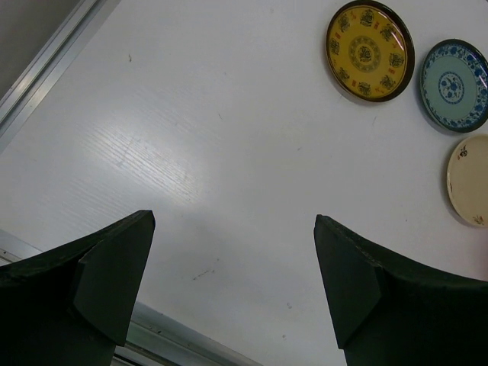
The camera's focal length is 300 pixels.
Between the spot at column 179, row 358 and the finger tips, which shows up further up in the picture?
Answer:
The finger tips are further up in the picture.
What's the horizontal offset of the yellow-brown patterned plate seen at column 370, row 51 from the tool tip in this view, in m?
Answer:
Seen from the wrist camera, the yellow-brown patterned plate seen at column 370, row 51 is offset from the fingertips by 0.192 metres to the right.
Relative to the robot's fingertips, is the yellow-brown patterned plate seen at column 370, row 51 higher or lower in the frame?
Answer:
The yellow-brown patterned plate seen at column 370, row 51 is higher in the frame.
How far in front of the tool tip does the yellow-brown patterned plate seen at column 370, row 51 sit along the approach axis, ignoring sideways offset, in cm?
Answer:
In the gripper's forward direction, the gap from the tips to the yellow-brown patterned plate seen at column 370, row 51 measures 35.7 centimetres.
